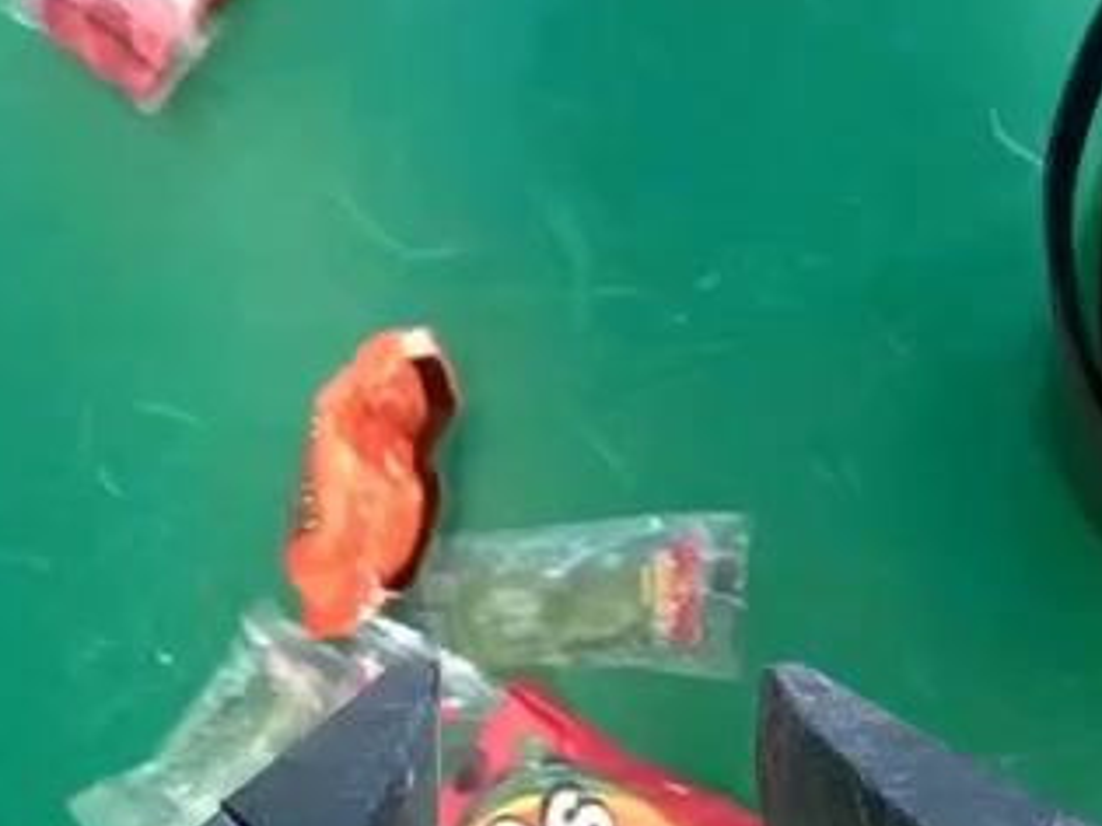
The physical width of the orange packet near (365, 509) comes out to 32 millimeters.
End to end, the orange packet near (365, 509) spans about 74 millimeters.
